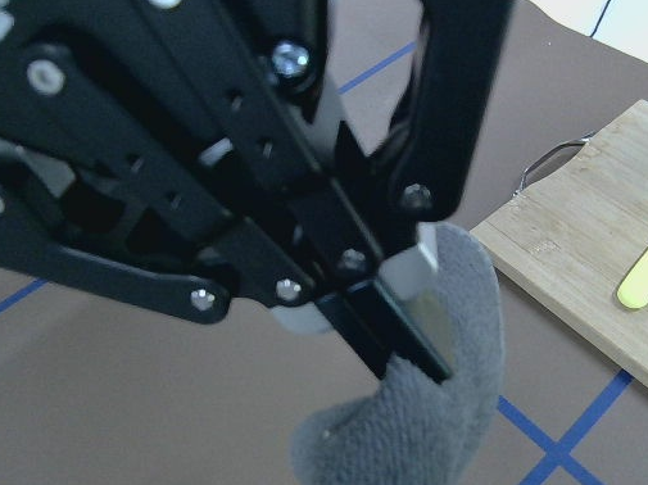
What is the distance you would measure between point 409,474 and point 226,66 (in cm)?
10.6

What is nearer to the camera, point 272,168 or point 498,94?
point 272,168

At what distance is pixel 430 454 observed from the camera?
148 millimetres

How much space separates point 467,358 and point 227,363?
330 mm

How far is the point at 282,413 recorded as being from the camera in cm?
43.2

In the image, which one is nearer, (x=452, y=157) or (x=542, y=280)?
(x=452, y=157)

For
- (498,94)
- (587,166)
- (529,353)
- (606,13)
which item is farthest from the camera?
(606,13)

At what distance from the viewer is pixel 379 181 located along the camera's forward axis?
0.119 metres

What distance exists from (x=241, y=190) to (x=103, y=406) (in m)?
0.394

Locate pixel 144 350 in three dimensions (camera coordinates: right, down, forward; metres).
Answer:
(-0.144, 0.087, 0.482)

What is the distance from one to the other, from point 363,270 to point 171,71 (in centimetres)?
5.5

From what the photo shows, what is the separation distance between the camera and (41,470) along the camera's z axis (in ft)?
1.417

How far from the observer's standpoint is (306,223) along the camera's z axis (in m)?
0.120

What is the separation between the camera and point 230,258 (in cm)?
12.8

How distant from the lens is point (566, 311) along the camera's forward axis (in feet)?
1.432

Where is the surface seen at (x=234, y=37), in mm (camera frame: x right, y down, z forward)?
(-14, -33, 98)

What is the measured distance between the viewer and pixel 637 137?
1.737 ft

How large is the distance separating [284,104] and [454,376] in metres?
0.087

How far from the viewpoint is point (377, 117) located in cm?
61.7

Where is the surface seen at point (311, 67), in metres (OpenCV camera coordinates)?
(-0.002, -0.031, 0.105)

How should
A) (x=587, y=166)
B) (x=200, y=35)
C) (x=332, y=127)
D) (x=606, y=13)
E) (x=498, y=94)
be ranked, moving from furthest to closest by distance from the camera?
(x=606, y=13) → (x=498, y=94) → (x=587, y=166) → (x=332, y=127) → (x=200, y=35)

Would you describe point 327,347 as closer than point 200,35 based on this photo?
No

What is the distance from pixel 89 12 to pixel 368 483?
0.120 m
